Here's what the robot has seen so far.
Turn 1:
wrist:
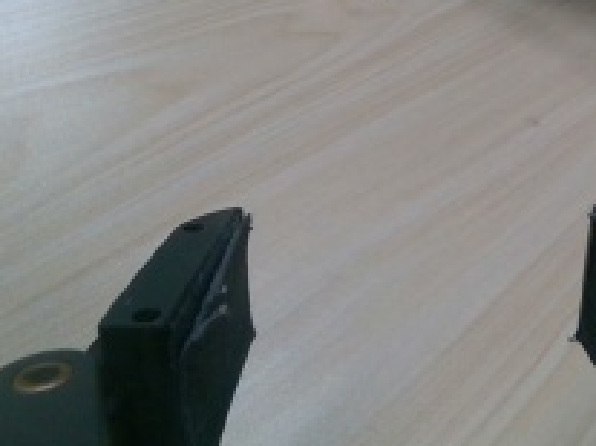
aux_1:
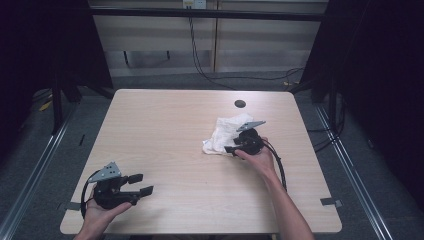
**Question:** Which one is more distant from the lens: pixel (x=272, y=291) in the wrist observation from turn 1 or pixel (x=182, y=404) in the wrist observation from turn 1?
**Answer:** The farther one is pixel (x=272, y=291) in the wrist observation from turn 1.

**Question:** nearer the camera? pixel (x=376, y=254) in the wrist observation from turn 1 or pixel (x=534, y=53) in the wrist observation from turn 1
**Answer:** Pixel (x=376, y=254) in the wrist observation from turn 1, it seems.

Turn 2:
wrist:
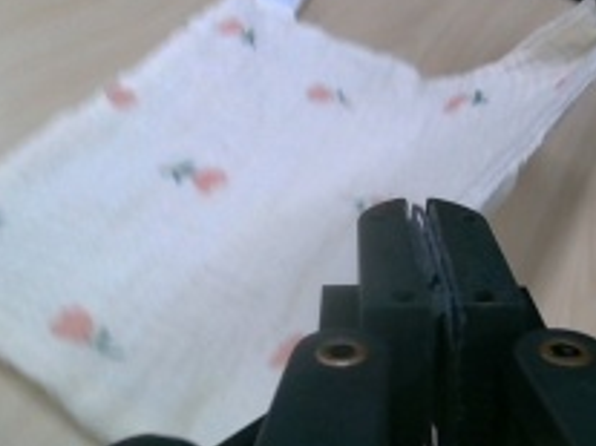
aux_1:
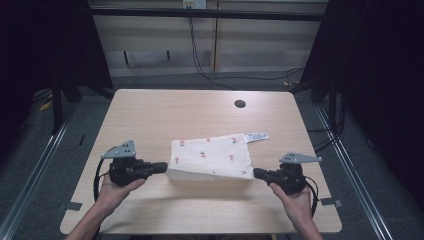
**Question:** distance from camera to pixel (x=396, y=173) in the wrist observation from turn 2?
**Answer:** 0.317 metres, roughly.

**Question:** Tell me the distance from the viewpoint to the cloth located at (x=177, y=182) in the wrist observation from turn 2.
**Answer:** It's about 0.286 metres away.

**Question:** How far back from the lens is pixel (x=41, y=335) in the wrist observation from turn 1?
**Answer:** About 0.167 metres.

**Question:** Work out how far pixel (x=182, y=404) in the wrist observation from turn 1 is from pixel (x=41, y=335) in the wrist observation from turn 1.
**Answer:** The distance is about 0.109 metres.

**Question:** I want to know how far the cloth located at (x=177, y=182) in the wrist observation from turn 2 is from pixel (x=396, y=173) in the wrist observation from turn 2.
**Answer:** Looks like 0.109 metres.

